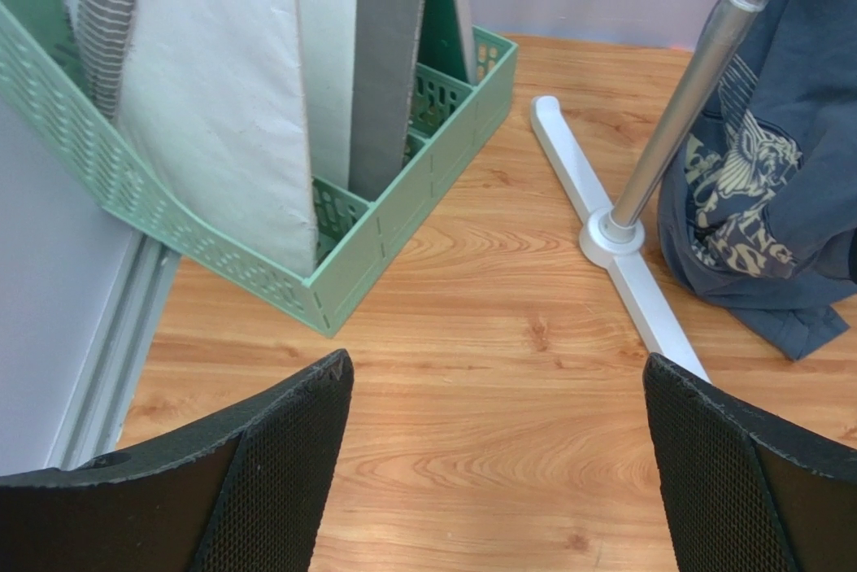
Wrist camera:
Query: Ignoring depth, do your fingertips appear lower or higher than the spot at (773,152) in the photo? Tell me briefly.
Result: The fingertips are lower in the photo.
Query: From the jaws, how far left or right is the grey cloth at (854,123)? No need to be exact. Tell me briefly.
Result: From here, 20 cm right.
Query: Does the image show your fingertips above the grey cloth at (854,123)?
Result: No.
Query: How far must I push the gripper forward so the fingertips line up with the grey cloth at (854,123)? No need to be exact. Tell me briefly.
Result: Still 18 cm.
